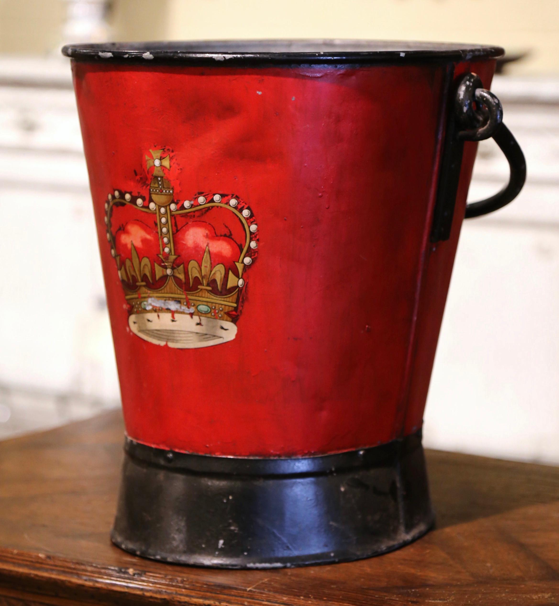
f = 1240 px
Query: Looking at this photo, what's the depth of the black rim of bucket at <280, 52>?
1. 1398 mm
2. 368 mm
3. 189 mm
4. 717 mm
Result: 4. 717 mm
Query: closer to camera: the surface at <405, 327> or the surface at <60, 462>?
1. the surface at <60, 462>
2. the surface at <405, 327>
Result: 2. the surface at <405, 327>
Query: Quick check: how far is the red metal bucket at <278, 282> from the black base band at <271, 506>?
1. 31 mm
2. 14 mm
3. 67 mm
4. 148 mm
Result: 4. 148 mm
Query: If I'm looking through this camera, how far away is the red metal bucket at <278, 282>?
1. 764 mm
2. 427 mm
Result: 1. 764 mm
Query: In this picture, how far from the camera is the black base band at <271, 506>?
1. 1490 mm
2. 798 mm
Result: 2. 798 mm
